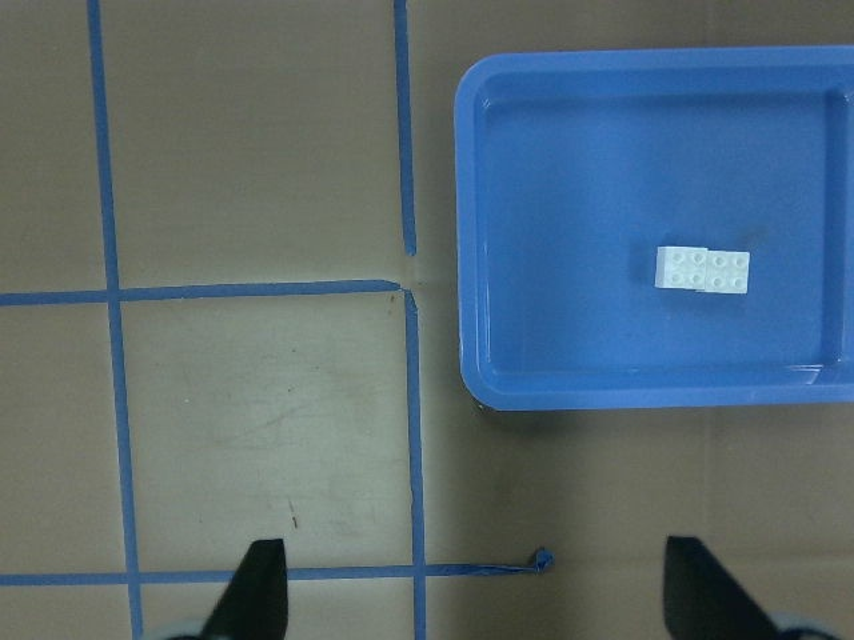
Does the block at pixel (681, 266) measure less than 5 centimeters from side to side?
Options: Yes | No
Yes
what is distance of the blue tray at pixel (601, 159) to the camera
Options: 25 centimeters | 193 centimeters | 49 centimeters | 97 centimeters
49 centimeters
